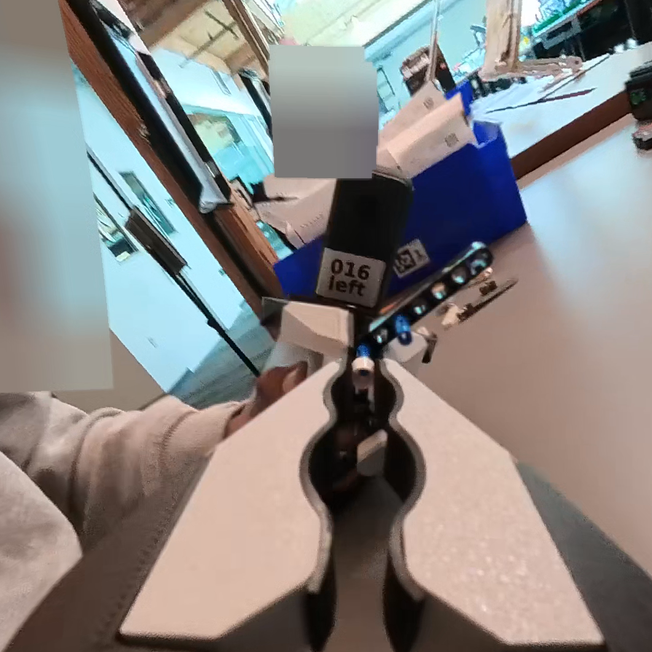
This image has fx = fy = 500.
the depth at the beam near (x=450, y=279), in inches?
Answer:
6.3 inches
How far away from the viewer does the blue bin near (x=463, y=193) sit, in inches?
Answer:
21.1 inches
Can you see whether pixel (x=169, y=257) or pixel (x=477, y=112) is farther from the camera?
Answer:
Pixel (x=169, y=257)
